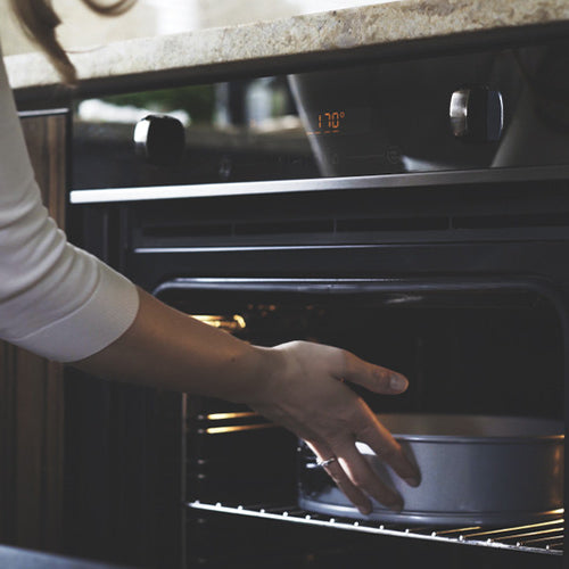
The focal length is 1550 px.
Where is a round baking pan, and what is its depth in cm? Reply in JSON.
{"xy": [458, 471], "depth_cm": 154.5}
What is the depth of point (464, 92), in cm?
141.7
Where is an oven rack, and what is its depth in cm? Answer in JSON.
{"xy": [450, 535], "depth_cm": 152.8}
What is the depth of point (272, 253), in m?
1.60
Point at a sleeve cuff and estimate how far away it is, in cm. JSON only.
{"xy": [89, 321], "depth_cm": 134.3}
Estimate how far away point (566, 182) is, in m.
1.41
